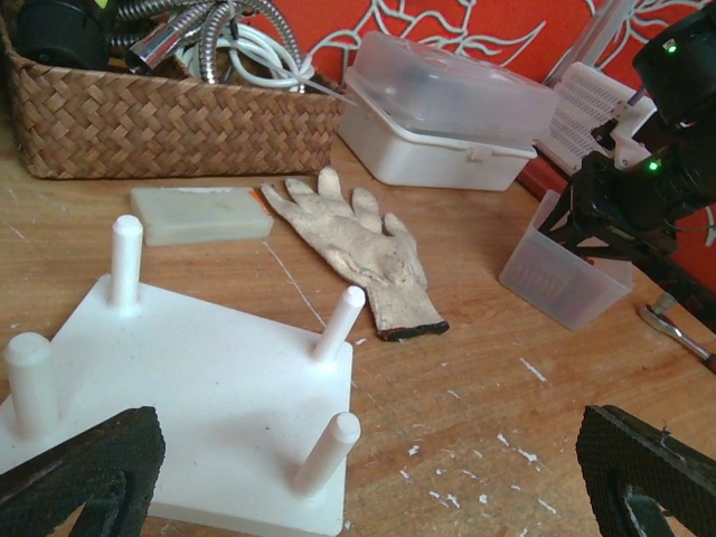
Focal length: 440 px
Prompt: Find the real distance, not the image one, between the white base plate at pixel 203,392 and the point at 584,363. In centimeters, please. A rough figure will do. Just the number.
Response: 34

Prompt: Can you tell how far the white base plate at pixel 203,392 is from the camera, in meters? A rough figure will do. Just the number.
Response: 0.23

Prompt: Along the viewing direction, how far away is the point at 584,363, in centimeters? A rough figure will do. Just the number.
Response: 41

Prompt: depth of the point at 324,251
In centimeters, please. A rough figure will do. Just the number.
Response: 36

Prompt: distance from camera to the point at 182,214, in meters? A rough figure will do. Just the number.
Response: 0.32

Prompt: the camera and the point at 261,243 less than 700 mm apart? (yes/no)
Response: yes

